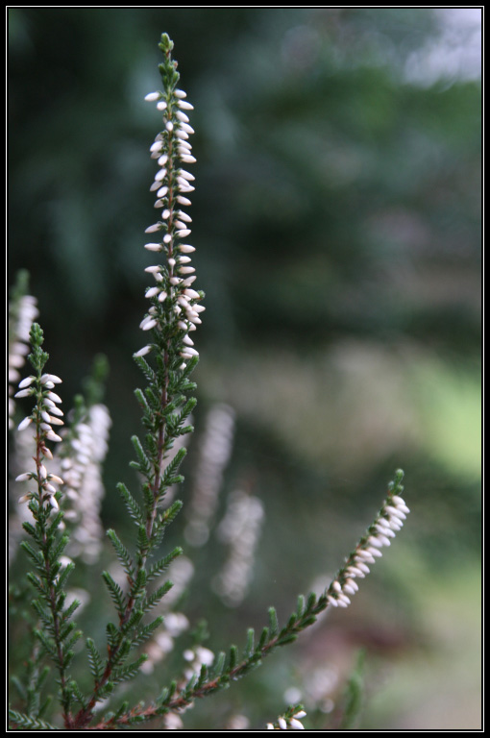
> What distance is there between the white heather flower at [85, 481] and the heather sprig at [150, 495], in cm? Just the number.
6.3
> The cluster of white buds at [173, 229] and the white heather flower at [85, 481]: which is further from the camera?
white heather flower
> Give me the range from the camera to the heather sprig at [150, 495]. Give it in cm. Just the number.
21.4
